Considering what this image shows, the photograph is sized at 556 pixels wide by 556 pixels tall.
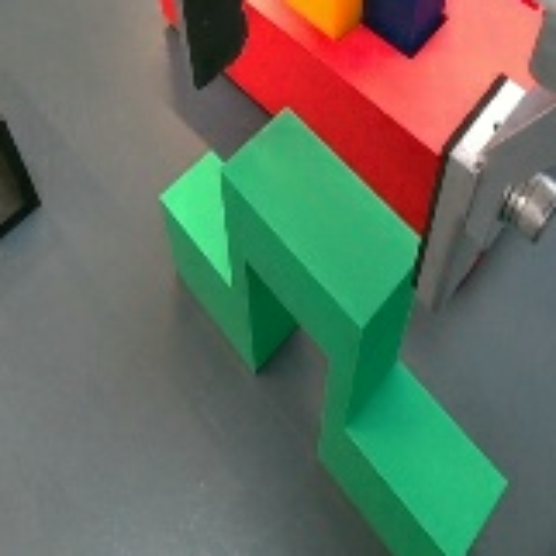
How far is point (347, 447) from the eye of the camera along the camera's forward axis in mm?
201

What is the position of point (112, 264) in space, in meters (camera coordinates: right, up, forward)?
(-0.085, 0.005, 0.277)

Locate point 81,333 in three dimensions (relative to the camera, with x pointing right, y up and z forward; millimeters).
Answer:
(-95, -20, 261)

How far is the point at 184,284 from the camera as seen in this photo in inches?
10.70

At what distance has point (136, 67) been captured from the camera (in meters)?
0.34

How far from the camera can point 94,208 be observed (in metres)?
0.29

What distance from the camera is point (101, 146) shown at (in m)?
0.31

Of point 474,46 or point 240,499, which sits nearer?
point 240,499

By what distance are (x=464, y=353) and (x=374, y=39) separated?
0.12 m

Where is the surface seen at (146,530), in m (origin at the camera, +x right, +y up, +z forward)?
(-0.054, -0.078, 0.224)

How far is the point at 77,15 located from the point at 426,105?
24.4 centimetres

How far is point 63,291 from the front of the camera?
0.27 metres

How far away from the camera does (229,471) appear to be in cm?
23.3

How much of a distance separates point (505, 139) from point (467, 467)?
115 mm

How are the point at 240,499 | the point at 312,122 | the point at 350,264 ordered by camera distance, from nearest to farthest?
the point at 350,264, the point at 240,499, the point at 312,122

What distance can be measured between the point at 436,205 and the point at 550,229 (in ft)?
0.66

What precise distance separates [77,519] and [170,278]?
94mm

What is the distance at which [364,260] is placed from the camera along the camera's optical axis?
156 mm

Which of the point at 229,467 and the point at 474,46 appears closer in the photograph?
the point at 229,467

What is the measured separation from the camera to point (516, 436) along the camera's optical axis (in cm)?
23.7

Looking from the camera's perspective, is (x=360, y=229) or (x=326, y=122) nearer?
(x=360, y=229)

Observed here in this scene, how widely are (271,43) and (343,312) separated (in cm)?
16.6

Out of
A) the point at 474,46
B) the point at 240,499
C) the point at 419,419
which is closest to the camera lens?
the point at 419,419
